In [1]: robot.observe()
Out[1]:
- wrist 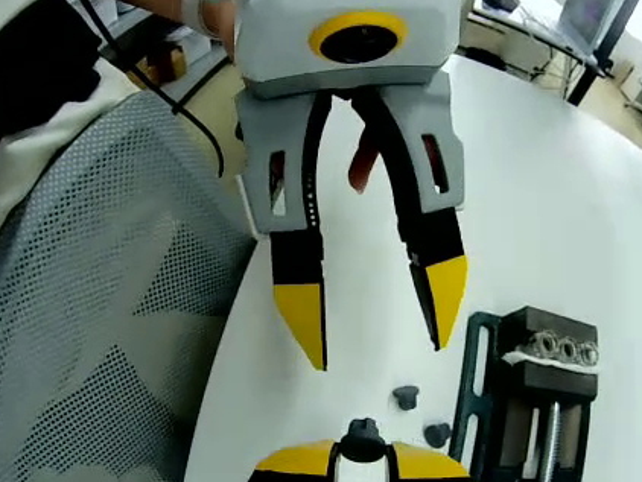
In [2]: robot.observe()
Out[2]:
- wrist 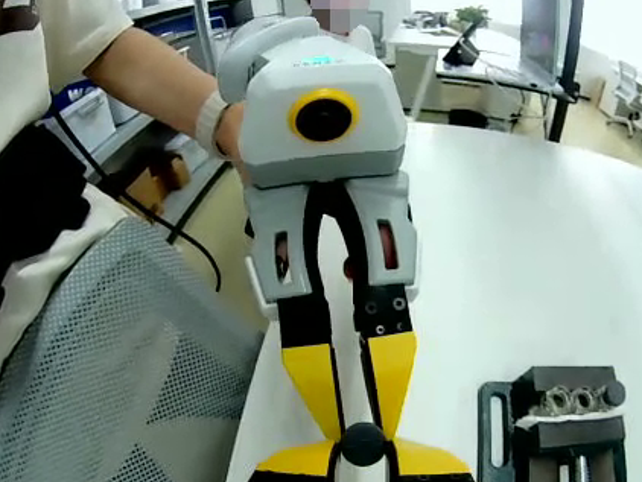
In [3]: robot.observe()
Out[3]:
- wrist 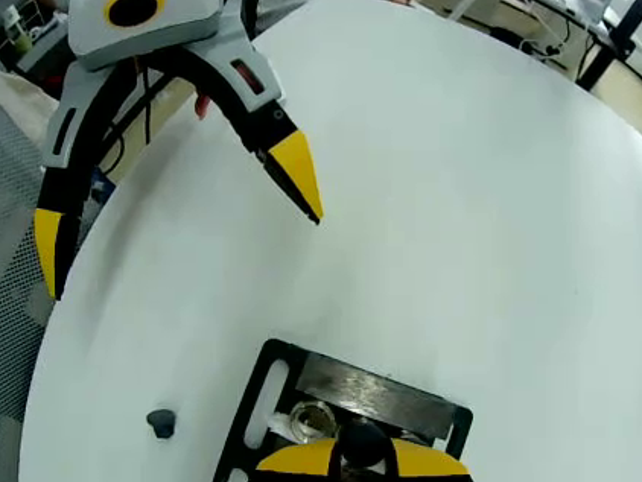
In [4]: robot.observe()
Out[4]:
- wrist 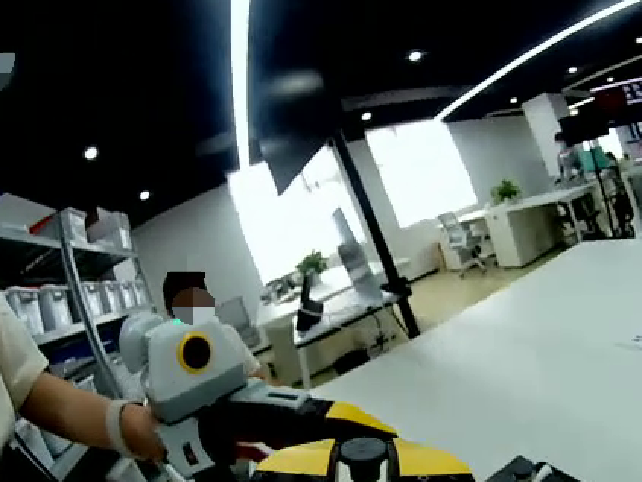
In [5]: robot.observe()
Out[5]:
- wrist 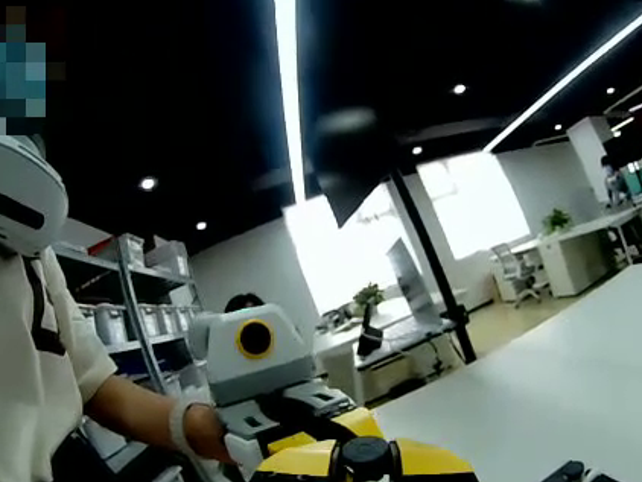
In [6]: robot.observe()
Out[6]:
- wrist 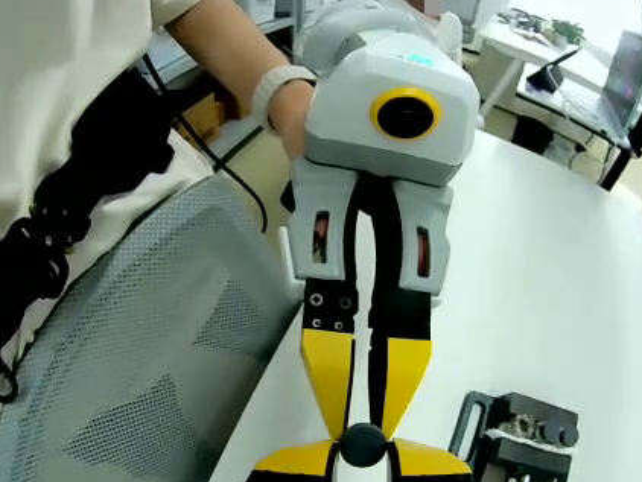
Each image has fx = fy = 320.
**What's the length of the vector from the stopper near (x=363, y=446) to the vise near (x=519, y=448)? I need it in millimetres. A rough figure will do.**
182 mm

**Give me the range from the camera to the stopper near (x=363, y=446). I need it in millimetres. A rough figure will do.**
105 mm

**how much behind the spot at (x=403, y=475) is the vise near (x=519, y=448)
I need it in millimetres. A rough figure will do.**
110 mm

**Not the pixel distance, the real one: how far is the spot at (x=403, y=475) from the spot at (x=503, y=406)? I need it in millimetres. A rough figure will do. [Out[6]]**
211 mm

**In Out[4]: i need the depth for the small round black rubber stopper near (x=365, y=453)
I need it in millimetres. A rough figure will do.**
97 mm

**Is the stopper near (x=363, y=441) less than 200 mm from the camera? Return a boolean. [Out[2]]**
true

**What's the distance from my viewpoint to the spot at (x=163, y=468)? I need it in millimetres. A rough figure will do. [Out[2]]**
192 mm

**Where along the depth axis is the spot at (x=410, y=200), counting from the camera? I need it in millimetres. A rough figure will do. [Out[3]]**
236 mm

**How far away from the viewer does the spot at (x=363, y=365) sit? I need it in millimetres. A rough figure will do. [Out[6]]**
284 mm

